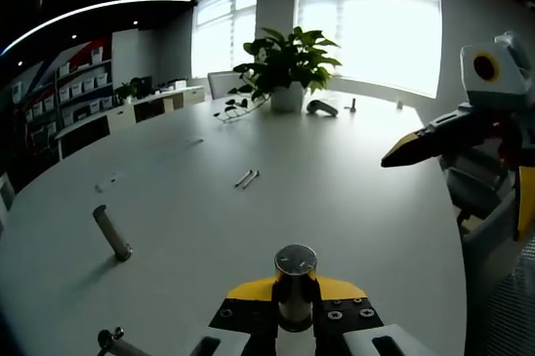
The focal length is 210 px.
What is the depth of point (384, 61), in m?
1.769
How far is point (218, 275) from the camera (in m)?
0.176
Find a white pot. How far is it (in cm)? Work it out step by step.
Location: (287, 100)
Edges: (270, 98), (303, 98)
Span in the image = 303 - 270 = 33 px
Real span ≈ 12.7 cm
Distance from the camera = focal length · real span / span in the image = 210 · 12.7 / 33 = 80.8 cm
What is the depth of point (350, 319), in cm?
6.6
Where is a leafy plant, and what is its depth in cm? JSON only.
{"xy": [293, 58], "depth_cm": 65.5}
